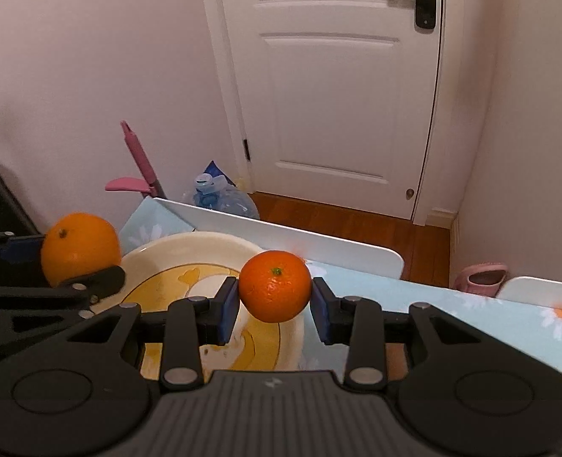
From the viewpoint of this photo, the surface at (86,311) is 0.129 metres away.
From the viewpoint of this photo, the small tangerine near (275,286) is 0.128 metres away.
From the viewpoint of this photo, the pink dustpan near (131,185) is 0.499 metres away.
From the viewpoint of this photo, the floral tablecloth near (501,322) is 0.230 metres away.
